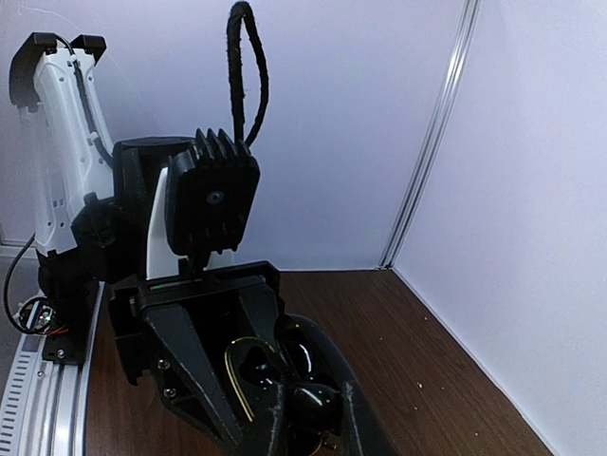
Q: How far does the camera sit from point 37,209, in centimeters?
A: About 30.9 centimeters.
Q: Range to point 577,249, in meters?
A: About 0.432 meters.
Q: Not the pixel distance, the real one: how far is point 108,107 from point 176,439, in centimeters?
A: About 54.8 centimeters.
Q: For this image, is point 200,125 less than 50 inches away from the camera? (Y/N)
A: Y.
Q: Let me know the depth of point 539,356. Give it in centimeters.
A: About 47.2 centimeters.
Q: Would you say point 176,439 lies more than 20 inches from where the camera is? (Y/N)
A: N.
